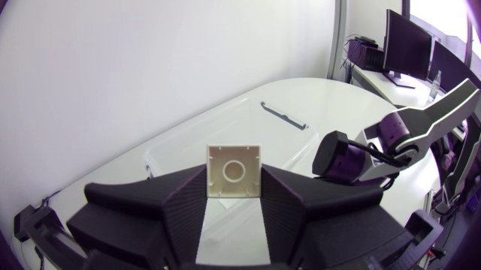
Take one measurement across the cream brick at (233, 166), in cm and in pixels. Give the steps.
Actual size ≈ 3.2 cm
Opposite edges: (233, 145), (233, 198)
Apparent size = 198 - 145 = 53 px
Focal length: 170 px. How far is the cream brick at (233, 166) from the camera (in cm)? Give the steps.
Depth = focal length · actual size / apparent size = 170 · 3.2 / 53 = 10.3 cm
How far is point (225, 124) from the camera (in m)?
0.370
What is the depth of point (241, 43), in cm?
64.9
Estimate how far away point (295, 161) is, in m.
0.247
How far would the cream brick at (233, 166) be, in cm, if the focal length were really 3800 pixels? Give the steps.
Depth = focal length · actual size / apparent size = 3800 · 3.2 / 53 = 229.4 cm
